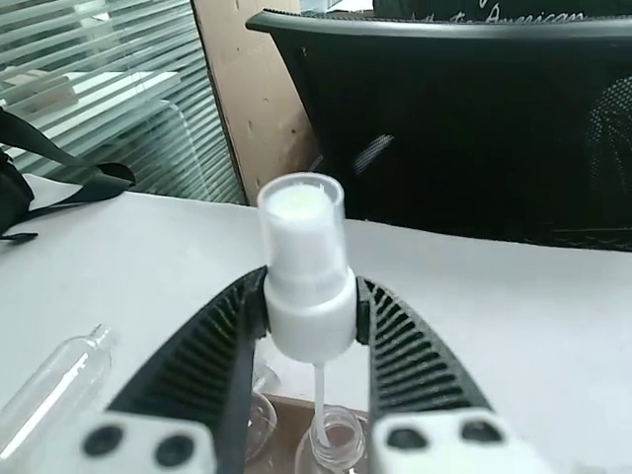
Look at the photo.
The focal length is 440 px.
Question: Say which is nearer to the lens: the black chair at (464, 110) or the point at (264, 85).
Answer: the black chair at (464, 110)

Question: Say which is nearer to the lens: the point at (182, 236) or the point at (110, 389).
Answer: the point at (110, 389)

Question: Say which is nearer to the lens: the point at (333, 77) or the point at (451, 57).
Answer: the point at (451, 57)

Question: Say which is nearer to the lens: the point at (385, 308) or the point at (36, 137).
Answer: the point at (385, 308)

